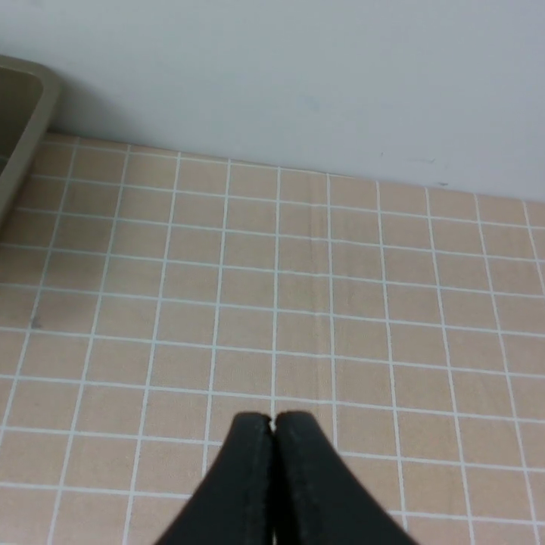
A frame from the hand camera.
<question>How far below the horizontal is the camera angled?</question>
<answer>55 deg</answer>
